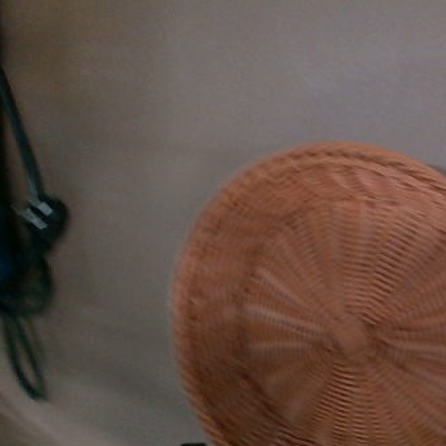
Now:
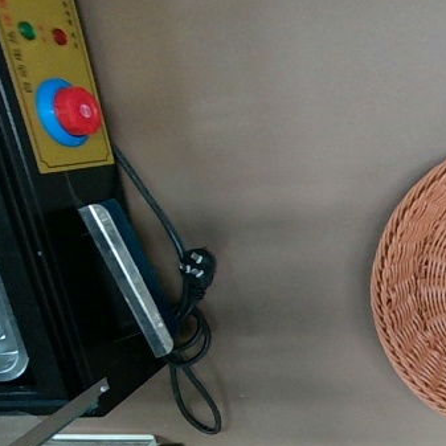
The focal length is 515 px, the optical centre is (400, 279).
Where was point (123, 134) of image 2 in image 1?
[12, 61]
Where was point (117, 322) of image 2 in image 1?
out of view
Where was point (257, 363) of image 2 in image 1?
[89, 337]
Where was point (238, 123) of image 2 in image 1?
[113, 74]
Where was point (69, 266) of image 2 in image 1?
out of view
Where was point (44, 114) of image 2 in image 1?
out of view
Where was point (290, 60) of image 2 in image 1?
[169, 15]
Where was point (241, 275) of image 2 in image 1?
[89, 238]
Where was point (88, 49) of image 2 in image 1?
out of view
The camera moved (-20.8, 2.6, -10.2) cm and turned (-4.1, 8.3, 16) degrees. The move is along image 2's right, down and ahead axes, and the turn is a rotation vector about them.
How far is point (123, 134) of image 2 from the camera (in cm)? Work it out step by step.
In image 1: (12, 61)
Lens distortion: small
With the camera's turn undone = (12, 61) rotated by (4.1, -8.3, -16) degrees = (-196, 130)
Parallax in x = -196 - 123 = -319 px
Pixels from centre = -196 - 400 = -596 px
Depth = (focal length * move right - pixels from centre * move ahead) / parallax = (515 * (-20.8) - (-596) * (-10.2)) / (-319) = (-10712 - 6079.2) / (-319) = -16791.2 / (-319) = 52.6 cm
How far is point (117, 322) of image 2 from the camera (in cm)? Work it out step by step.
In image 1: out of view, so can't triangulate
Depth: about 51.2 cm
